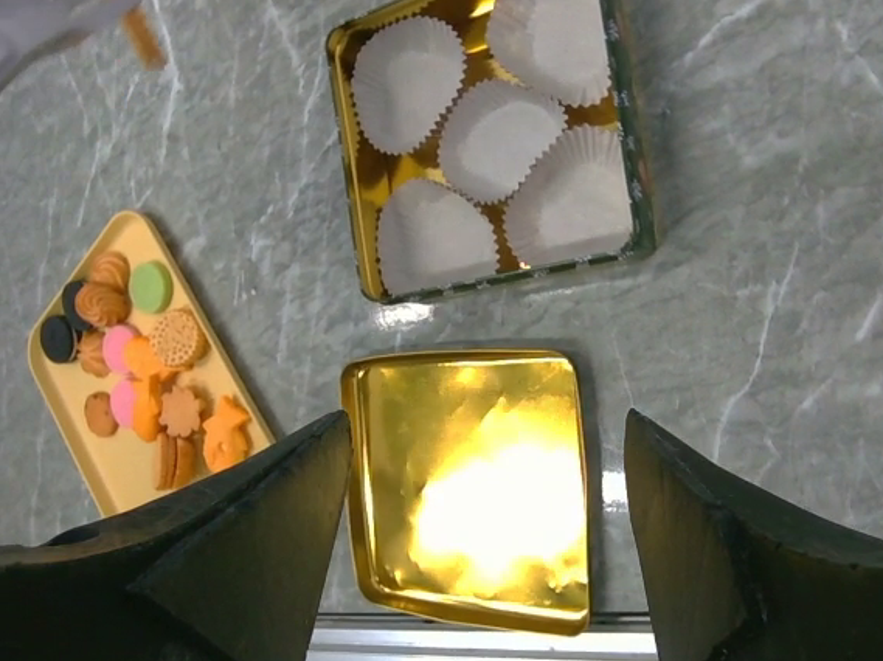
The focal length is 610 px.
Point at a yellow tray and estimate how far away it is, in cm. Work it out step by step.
Pixel: (467, 495)
Opposite edges: (460, 350), (470, 622)
Size in pixels = √((470 − 460)² + (622 − 350)²) = 272 px
Actual size ≈ 17.9 cm
Distance = focal length × actual size / size in pixels = 610 × 17.9 / 272 = 40.1 cm
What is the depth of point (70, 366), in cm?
57.4
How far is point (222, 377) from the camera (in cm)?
49.0
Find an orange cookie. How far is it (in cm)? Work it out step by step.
Pixel: (101, 306)
Opposite edges: (93, 323), (111, 287)
Size in pixels = √((111 − 93)² + (323 − 287)²) = 40 px
Actual size ≈ 3.5 cm
Distance = focal length × actual size / size in pixels = 610 × 3.5 / 40 = 53.4 cm
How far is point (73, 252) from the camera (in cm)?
56.8
